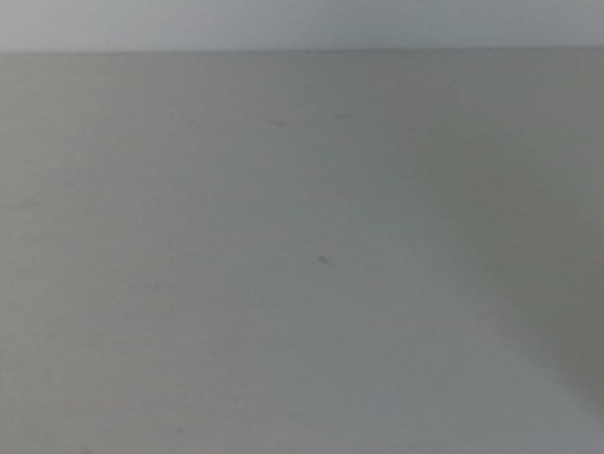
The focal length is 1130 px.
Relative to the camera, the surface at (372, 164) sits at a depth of 52.3 centimeters.
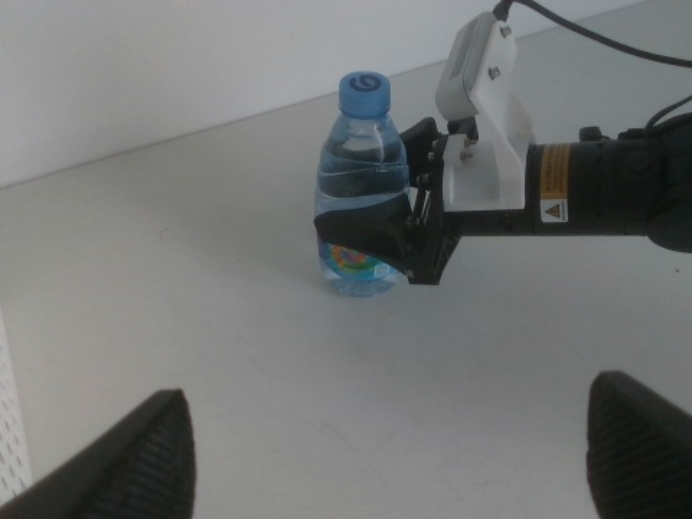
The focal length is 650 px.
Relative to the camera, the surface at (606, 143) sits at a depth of 36.7 centimeters.
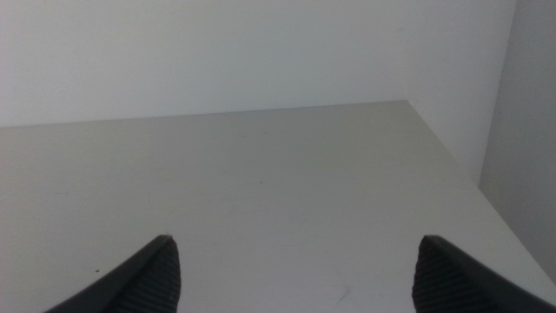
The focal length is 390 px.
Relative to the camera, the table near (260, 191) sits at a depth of 44.8 centimeters.
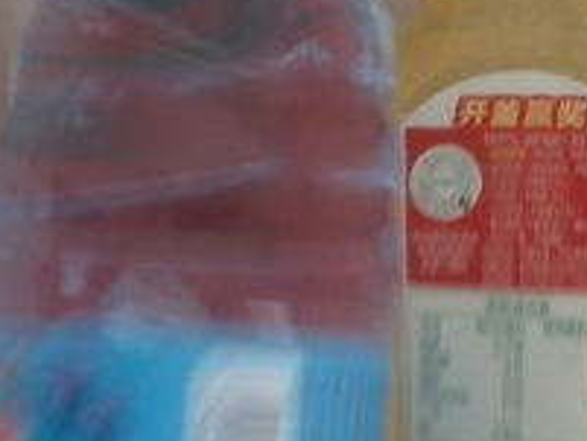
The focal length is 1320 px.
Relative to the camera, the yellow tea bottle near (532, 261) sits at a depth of 22.4 centimeters.
